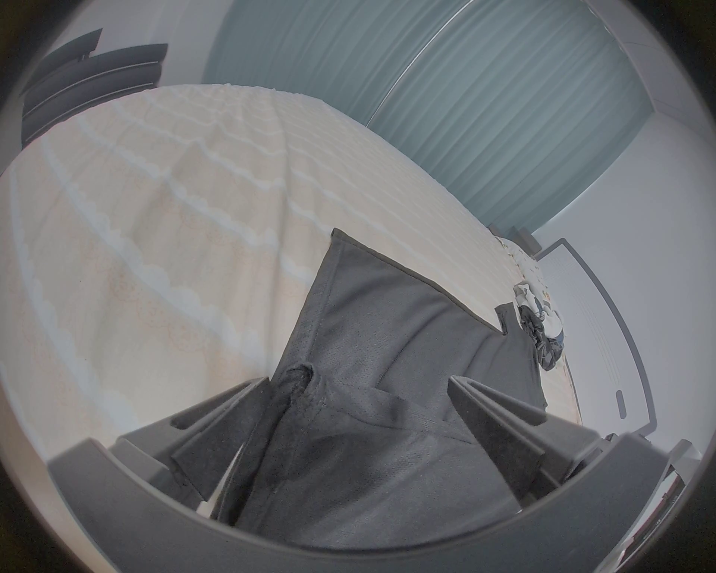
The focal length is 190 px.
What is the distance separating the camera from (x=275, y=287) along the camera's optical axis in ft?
0.45

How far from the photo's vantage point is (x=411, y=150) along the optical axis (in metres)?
1.23

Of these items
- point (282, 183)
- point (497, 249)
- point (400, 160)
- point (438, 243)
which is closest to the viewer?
point (282, 183)

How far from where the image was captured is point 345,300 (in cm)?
16.4

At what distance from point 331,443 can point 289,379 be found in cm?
4.6

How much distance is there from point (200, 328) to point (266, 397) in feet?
0.19

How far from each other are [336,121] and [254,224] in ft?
2.42

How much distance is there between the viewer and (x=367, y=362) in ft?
0.47

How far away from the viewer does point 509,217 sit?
1427 millimetres

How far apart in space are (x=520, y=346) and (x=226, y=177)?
586 mm

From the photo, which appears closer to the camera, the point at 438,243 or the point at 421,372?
the point at 421,372

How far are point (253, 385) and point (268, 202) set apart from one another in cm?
17.2

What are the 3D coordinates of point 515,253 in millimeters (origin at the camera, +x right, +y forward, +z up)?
(1080, 1075, 228)

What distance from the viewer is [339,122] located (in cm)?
62.0

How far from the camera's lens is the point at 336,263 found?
0.606 ft

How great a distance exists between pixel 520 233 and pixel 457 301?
1878mm

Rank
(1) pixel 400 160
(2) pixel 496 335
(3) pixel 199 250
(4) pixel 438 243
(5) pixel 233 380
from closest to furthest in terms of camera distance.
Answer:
(5) pixel 233 380 < (3) pixel 199 250 < (2) pixel 496 335 < (4) pixel 438 243 < (1) pixel 400 160

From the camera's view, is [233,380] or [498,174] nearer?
[233,380]

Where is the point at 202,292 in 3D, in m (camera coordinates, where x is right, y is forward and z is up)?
(-0.102, 0.107, -0.004)

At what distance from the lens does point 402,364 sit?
15.9 centimetres

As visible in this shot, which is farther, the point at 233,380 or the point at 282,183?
the point at 282,183

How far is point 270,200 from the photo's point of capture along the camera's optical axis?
7.14 inches

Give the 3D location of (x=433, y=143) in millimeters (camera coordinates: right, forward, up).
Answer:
(557, 1151, 1044)
